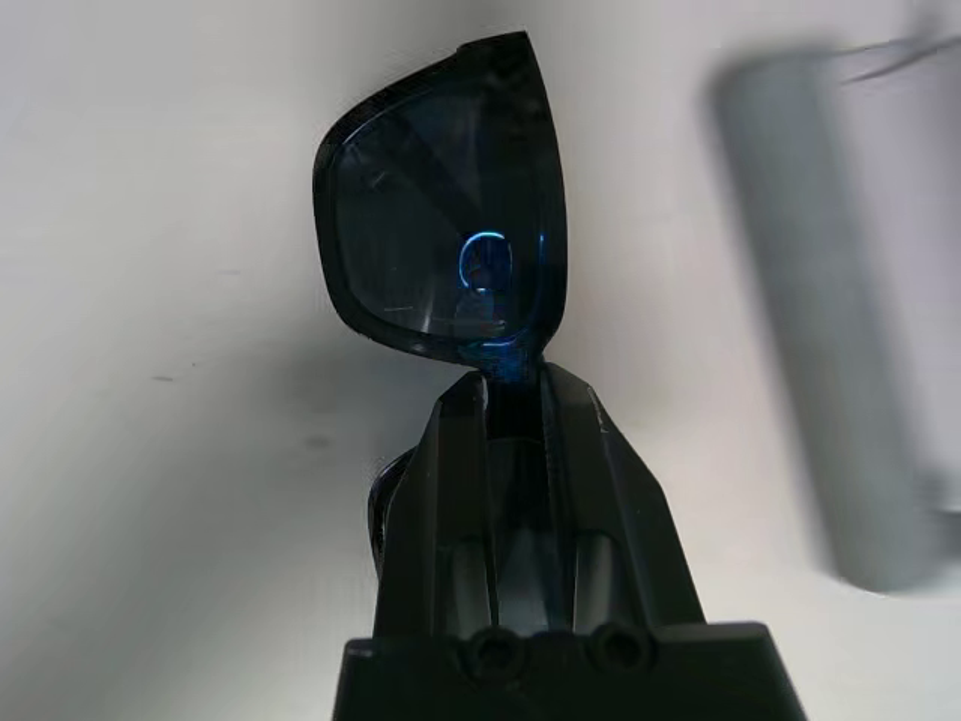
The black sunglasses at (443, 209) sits 12.1 cm from the camera.
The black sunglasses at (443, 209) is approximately 5.3 cm in width.
